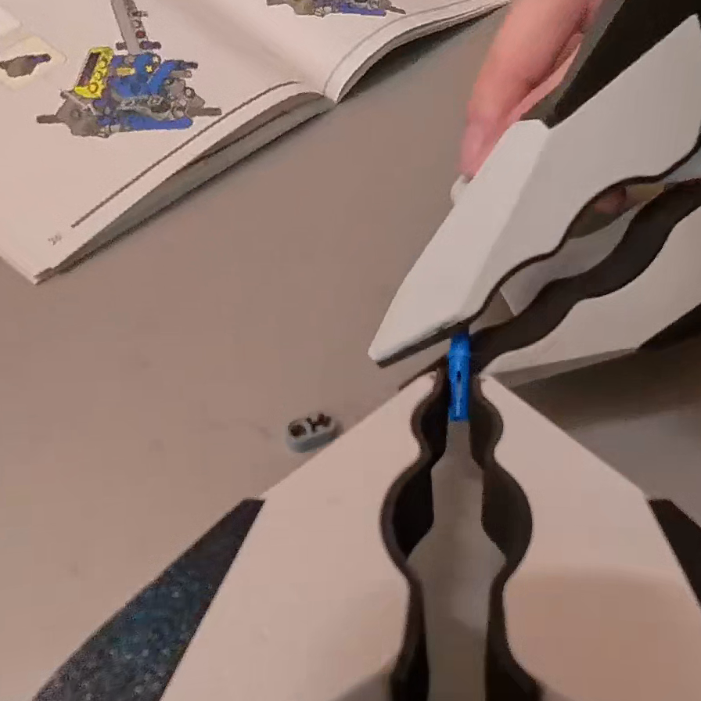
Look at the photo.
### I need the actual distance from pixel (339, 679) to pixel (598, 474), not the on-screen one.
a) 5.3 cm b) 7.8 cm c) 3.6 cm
a) 5.3 cm

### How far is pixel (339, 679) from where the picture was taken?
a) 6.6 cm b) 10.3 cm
a) 6.6 cm

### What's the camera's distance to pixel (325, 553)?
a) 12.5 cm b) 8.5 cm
b) 8.5 cm

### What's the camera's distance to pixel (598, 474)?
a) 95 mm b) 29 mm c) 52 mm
a) 95 mm

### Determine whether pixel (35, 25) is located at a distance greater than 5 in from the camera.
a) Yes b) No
a) Yes

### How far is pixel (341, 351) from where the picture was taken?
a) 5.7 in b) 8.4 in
b) 8.4 in

